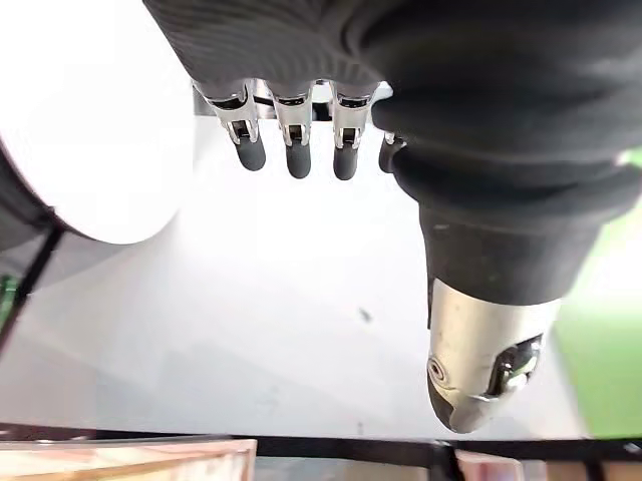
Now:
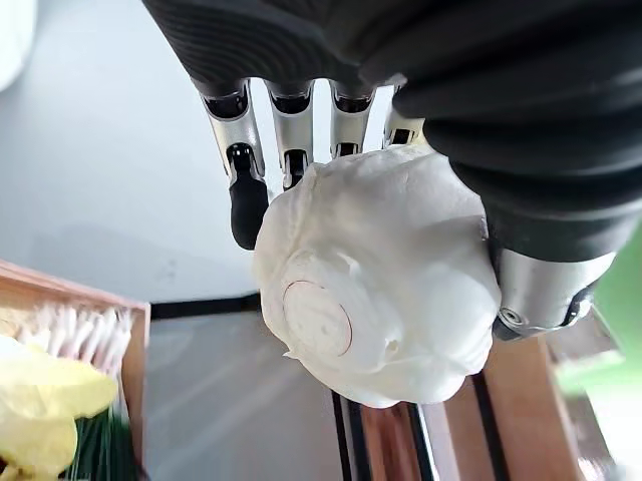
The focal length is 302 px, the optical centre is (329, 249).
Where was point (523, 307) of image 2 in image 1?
on the gripper
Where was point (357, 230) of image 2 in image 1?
out of view
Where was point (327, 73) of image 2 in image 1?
on the gripper
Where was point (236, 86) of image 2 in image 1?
on the gripper
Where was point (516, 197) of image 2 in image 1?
on the gripper
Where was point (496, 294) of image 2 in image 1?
moved
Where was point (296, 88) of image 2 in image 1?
on the gripper
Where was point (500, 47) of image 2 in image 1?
on the gripper
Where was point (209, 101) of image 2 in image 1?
on the gripper
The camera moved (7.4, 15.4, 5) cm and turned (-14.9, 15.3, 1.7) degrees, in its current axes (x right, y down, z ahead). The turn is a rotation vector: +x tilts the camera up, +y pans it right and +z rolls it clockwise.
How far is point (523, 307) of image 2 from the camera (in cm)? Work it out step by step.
In image 1: it moves with the camera, so can't triangulate
Depth: about 9.2 cm
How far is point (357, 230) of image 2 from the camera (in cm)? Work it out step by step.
In image 1: out of view, so can't triangulate
Depth: about 9.2 cm
